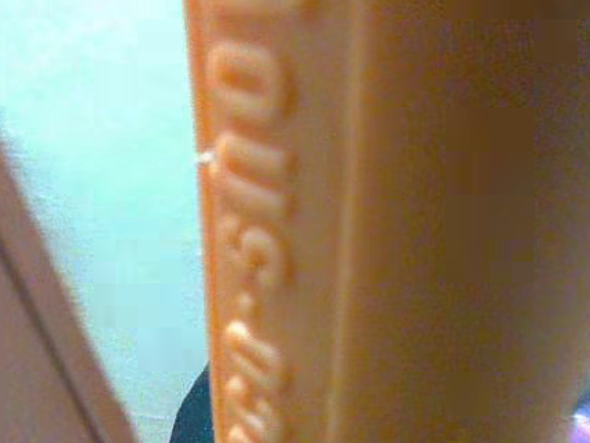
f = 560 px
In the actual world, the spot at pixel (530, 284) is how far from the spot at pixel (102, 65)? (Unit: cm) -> About 42.4 cm.
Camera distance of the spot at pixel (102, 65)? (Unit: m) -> About 0.420 m from the camera.
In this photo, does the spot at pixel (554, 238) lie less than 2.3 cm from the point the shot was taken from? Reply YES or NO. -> NO
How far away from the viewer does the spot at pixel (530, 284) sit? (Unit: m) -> Estimated at 0.048 m.
